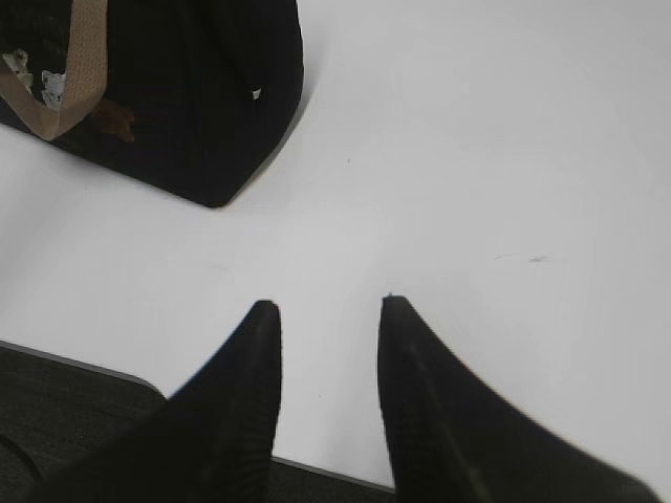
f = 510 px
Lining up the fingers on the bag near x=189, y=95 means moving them 0.090 meters left and 0.014 meters up.
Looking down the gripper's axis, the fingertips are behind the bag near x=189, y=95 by 0.251 meters.
